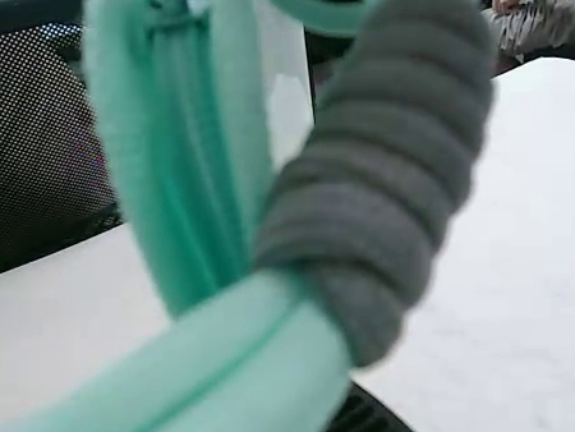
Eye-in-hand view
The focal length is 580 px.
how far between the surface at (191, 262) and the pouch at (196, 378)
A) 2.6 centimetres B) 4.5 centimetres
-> B
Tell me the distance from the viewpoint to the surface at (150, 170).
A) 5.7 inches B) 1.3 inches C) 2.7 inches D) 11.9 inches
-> A
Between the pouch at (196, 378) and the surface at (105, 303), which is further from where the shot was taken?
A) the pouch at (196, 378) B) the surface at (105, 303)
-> B
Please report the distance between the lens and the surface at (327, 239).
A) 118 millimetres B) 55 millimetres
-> A
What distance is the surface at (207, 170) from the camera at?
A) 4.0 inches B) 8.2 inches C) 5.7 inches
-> C
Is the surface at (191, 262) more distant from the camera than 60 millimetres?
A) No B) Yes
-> B
